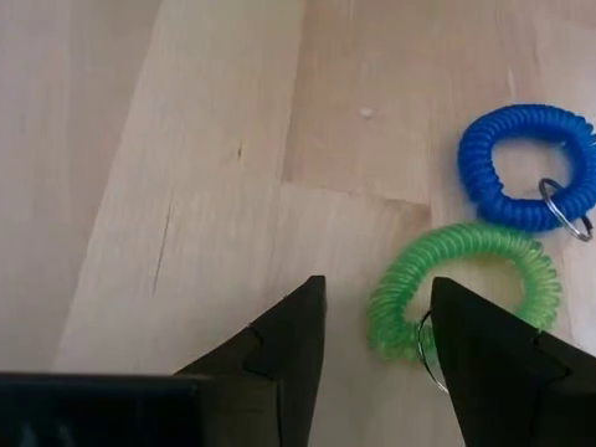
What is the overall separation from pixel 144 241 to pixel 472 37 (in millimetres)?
123

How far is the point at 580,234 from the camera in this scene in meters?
0.115

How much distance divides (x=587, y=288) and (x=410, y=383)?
6.2 centimetres

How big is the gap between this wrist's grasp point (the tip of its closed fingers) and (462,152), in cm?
5.1

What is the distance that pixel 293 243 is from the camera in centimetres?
10.3

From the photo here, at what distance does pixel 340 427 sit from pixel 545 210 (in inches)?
3.23

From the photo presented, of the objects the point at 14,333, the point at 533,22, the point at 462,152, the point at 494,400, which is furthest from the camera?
the point at 533,22

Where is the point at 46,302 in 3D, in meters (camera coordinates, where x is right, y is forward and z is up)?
(-0.055, 0.091, -0.017)

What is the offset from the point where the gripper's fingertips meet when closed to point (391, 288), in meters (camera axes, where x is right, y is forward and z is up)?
(0.005, -0.008, 0.004)

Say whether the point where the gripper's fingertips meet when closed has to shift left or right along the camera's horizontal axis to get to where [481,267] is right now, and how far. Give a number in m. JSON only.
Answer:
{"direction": "right", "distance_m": 0.033}

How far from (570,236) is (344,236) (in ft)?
0.232

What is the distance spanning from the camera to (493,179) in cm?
11.1

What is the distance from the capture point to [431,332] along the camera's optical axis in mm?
95

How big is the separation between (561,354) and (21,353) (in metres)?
0.104

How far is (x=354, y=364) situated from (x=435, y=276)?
0.108 ft

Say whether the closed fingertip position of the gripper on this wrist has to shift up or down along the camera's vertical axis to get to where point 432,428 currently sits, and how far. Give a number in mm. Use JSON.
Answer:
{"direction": "down", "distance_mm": 30}

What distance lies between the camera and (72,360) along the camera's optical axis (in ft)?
0.290

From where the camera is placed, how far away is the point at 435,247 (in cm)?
10.4

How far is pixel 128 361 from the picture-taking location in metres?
0.090

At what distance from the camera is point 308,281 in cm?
9.8

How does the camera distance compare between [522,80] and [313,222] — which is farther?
[522,80]

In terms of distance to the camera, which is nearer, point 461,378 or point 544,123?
point 461,378

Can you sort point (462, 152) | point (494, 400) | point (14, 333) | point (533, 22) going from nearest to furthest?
1. point (494, 400)
2. point (14, 333)
3. point (462, 152)
4. point (533, 22)

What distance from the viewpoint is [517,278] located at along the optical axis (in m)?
0.111

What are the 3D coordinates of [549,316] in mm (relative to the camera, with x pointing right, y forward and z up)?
(69, 104, -25)

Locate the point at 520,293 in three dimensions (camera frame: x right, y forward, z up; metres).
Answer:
(0.064, 0.109, -0.020)
